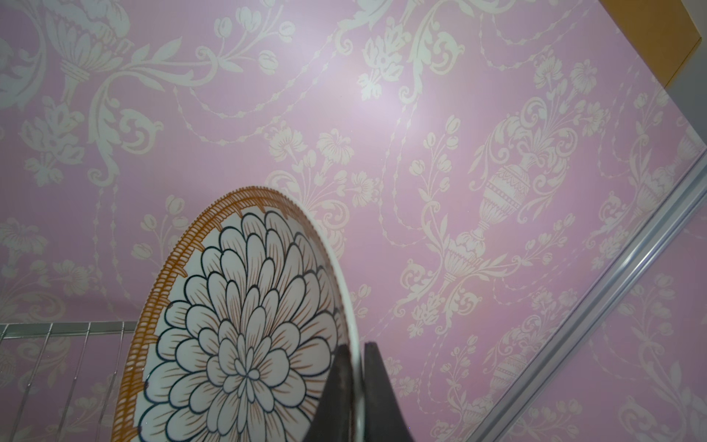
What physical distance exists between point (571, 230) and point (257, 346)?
557 millimetres

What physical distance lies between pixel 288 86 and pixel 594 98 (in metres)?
0.468

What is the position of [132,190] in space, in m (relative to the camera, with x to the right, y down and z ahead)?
(-0.276, -0.029, 0.306)

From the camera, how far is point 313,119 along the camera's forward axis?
32.4 cm

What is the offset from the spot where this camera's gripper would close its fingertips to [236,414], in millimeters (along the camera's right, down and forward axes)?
(-73, 66, 60)

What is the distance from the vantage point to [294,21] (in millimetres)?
290

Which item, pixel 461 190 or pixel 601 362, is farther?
pixel 601 362

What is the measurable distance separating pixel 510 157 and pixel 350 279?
31.3cm

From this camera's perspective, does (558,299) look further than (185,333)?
Yes

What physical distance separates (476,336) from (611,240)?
0.318 metres

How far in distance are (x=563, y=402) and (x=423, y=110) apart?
0.612 m

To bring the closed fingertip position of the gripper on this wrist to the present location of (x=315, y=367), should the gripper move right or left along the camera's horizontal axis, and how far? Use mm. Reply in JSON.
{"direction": "left", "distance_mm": 19}

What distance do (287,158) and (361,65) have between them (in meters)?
0.147

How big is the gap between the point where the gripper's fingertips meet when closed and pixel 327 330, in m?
0.037

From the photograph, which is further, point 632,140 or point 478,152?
point 632,140

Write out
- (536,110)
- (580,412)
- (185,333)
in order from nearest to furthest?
(185,333) → (536,110) → (580,412)

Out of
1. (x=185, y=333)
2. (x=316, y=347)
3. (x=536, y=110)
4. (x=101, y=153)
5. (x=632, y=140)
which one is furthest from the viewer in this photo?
(x=632, y=140)

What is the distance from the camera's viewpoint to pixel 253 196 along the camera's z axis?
6.53 inches

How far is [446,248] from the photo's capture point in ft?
1.383

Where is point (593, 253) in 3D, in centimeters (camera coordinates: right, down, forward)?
(46.8, 7.0, 48.9)

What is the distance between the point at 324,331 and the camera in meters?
0.129

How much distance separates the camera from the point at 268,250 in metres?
0.163

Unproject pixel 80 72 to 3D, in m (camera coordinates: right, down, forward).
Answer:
(-0.294, -0.143, 0.266)

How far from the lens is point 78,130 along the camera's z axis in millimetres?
279

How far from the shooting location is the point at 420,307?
448mm

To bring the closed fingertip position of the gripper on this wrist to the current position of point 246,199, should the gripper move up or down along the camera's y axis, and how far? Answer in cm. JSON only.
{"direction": "up", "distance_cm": 6.1}

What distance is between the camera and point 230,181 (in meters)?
0.326
